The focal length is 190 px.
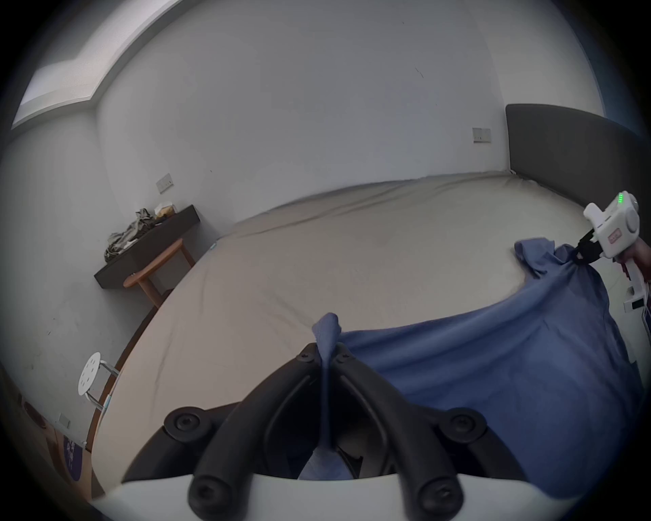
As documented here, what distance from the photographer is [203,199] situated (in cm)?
110.2

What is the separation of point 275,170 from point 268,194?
0.515 ft

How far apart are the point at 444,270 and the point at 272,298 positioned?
39.9cm

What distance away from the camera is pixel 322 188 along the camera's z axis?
3.518ft

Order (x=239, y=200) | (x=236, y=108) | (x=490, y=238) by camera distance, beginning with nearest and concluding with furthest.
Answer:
1. (x=490, y=238)
2. (x=236, y=108)
3. (x=239, y=200)

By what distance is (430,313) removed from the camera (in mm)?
298

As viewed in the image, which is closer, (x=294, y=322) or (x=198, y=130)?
(x=294, y=322)

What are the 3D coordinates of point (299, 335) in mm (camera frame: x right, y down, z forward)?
(-48, 137, 336)

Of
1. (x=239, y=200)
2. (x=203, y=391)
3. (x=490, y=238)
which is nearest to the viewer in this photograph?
(x=203, y=391)

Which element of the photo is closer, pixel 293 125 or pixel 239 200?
pixel 293 125

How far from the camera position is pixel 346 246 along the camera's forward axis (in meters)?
0.558

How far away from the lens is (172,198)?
107.6 cm

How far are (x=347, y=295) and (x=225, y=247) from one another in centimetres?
71.3

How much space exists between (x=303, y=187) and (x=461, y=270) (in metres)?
0.951

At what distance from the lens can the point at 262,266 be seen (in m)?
0.588

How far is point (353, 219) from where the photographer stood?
70.0 cm

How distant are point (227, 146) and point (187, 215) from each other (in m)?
0.532

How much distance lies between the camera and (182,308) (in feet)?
1.652

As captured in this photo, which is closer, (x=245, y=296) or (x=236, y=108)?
(x=245, y=296)

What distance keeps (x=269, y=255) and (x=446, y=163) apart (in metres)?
1.140

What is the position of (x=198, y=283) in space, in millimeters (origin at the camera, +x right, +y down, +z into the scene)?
(-478, 84, 618)

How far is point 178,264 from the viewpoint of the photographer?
1385 millimetres

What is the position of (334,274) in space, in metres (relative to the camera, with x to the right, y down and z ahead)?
(0.022, 0.032, 0.461)
